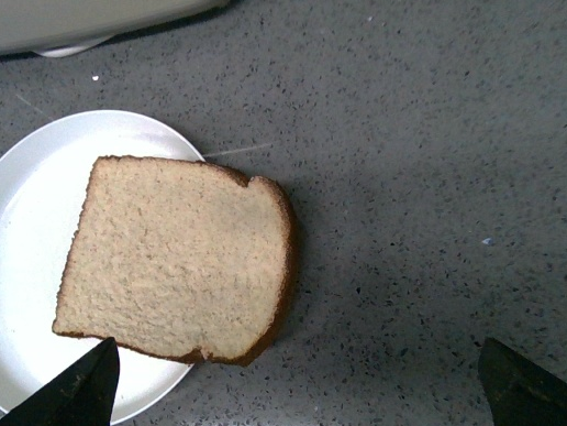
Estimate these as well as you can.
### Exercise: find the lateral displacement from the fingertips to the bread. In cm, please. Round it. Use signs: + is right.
-5

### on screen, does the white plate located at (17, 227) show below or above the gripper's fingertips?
above

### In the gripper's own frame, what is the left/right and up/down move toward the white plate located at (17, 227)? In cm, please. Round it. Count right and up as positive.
[-17, -6]

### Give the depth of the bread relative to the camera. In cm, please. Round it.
22

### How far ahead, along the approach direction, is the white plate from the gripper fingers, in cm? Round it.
18

